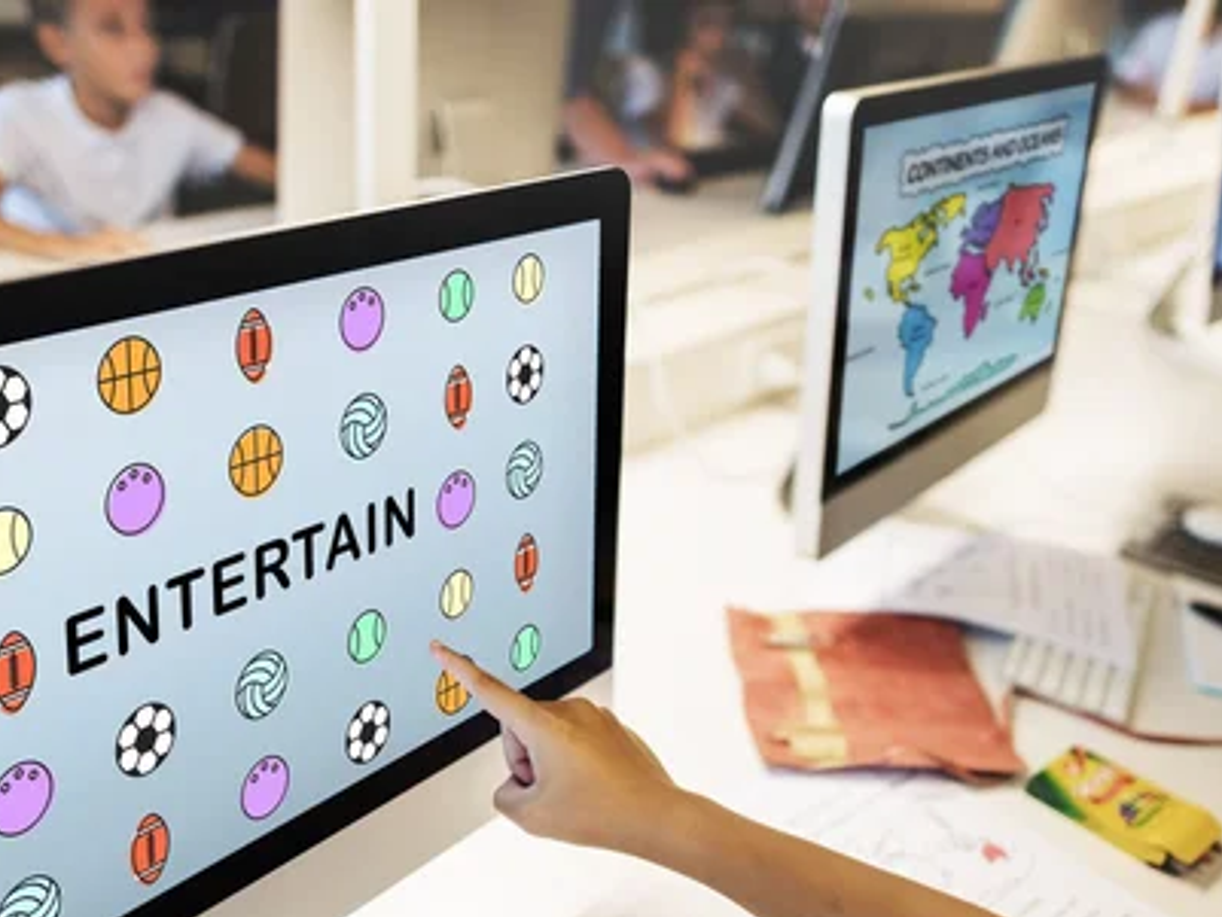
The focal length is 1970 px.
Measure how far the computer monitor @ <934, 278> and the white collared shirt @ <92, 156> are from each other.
4.6ft
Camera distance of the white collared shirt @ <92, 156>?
7.9ft
